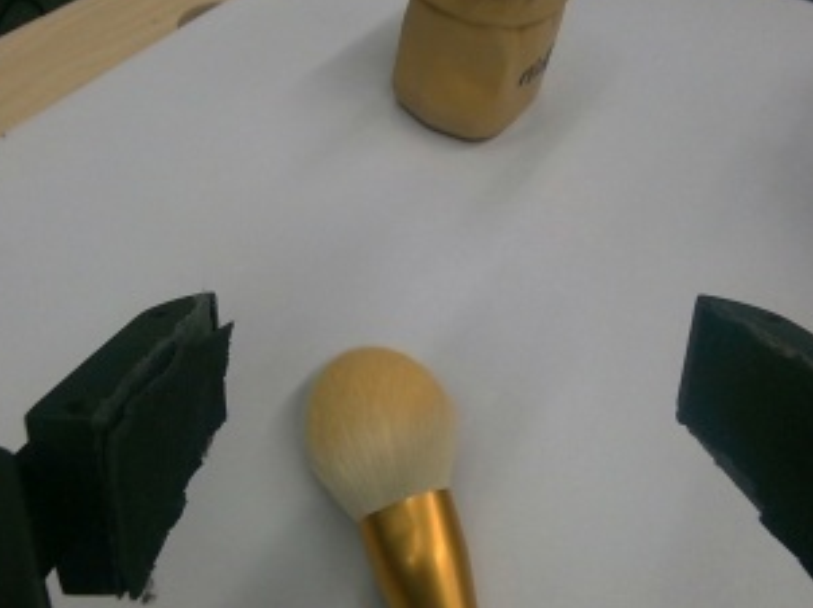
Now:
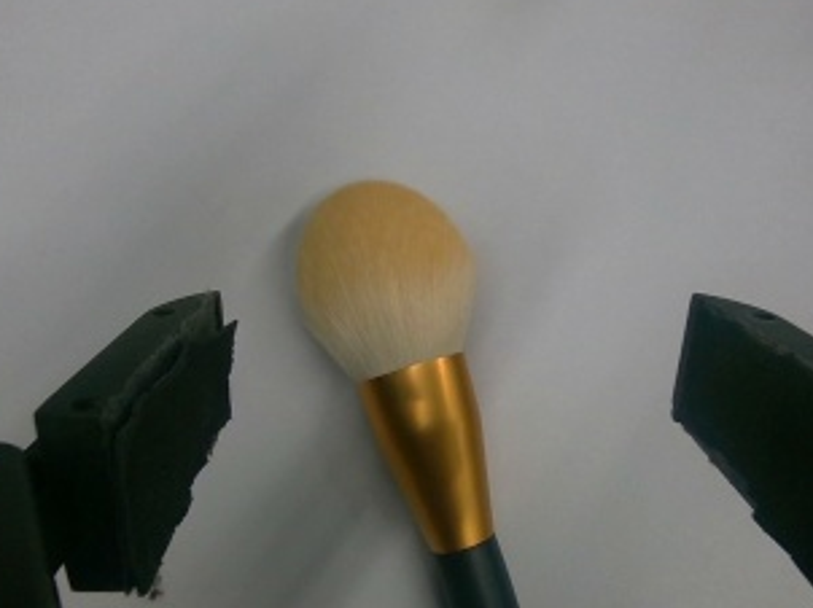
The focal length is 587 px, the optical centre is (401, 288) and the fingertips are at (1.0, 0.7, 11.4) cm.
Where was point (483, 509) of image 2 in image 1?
out of view
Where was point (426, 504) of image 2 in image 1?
out of view
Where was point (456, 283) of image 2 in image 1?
[440, 427]
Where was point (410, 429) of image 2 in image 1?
[403, 560]
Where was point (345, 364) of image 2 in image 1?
[347, 504]
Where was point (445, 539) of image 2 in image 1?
out of view
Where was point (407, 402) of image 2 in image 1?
[401, 535]
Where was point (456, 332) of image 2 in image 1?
[442, 469]
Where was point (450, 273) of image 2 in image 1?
[434, 417]
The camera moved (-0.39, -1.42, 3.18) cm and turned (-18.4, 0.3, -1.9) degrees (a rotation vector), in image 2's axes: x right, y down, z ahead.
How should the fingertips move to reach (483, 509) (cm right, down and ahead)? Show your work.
Same point in image 1: out of view, so can't triangulate
Depth by eye: about 14.6 cm
Right of the camera = (x - centre x) * depth / focal length = (483 - 401) * 14.6 / 587 = 2.0 cm
Down from the camera = (y - centre y) * depth / focal length = (509 - 288) * 14.6 / 587 = 5.5 cm
From the fingertips = (right, down, depth) - fingertips = (2.0, 5.5, 14.6) - (1.0, 0.7, 11.4) = (1.0, 4.8, 3.2) cm
Between the fingers? no
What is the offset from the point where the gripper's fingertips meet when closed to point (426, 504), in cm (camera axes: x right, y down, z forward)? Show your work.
Same point in image 1: out of view, so can't triangulate
Depth by eye: about 14.4 cm
Right of the camera = (x - centre x) * depth / focal length = (426 - 401) * 14.4 / 587 = 0.6 cm
Down from the camera = (y - centre y) * depth / focal length = (504 - 288) * 14.4 / 587 = 5.3 cm
From the fingertips = (right, down, depth) - fingertips = (0.6, 5.3, 14.4) - (1.0, 0.7, 11.4) = (-0.4, 4.6, 3.0) cm
Between the fingers? no
